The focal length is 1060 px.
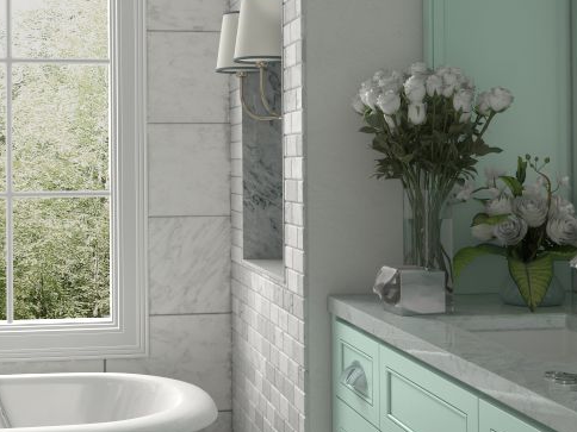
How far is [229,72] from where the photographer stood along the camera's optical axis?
3794 millimetres

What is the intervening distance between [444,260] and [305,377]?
54cm

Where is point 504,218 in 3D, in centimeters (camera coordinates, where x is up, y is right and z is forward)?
(0, 55, 276)

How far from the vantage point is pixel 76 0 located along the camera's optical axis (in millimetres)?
8970

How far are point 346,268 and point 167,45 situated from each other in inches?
58.3

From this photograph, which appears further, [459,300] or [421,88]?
[459,300]

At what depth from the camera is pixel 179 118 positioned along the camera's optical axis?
13.5 feet

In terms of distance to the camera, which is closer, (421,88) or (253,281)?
(421,88)

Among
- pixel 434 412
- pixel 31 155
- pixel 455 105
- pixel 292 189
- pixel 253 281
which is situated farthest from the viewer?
pixel 31 155

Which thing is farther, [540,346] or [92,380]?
[92,380]

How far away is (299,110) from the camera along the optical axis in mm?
3032

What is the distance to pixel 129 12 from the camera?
13.3 feet

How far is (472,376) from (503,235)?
32.0 inches

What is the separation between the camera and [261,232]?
12.9 feet

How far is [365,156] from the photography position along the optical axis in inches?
120

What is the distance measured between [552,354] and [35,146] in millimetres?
6927

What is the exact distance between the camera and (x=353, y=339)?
2.80m

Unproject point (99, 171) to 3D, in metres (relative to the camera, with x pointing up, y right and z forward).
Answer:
(0.38, -1.64, 9.08)

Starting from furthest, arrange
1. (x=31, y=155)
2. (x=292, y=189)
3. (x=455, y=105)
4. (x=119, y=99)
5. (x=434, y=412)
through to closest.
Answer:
(x=31, y=155)
(x=119, y=99)
(x=292, y=189)
(x=455, y=105)
(x=434, y=412)

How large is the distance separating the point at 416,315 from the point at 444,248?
25cm

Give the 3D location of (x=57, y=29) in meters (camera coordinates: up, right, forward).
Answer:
(1.62, -1.99, 8.94)

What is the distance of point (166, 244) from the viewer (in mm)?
4131

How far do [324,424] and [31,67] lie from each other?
6570mm
